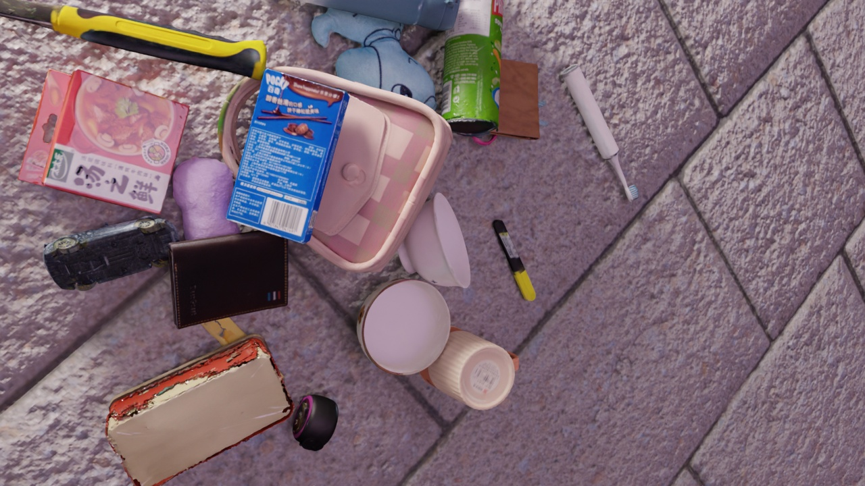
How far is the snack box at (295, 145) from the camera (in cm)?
62.4
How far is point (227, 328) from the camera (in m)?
0.674
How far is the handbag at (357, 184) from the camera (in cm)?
66.8
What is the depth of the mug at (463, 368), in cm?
77.1
